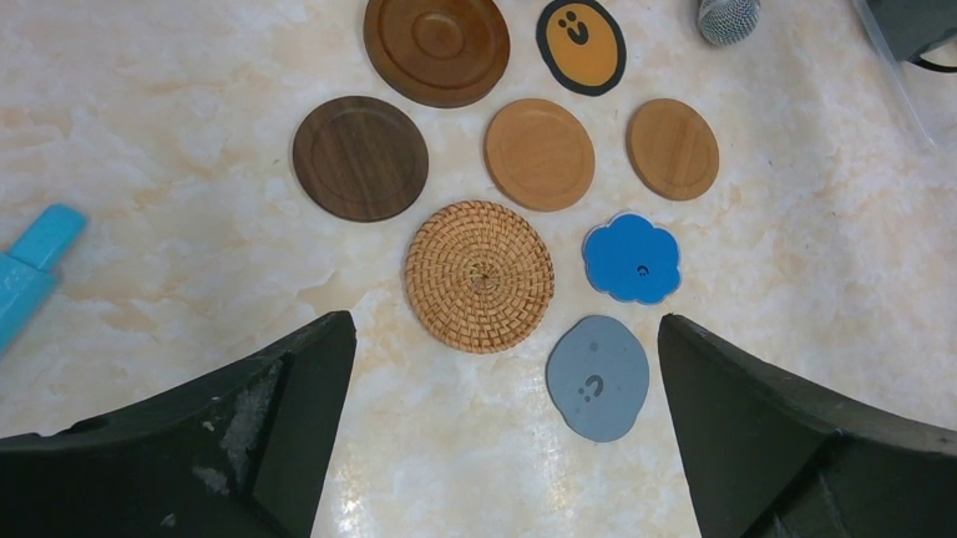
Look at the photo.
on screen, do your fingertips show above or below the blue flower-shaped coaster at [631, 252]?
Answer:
below
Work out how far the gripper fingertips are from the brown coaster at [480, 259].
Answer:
9.1 in
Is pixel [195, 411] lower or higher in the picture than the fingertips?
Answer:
lower
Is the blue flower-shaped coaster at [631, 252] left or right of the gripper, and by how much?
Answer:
right: 4.0 in
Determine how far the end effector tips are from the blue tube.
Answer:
10.9 in
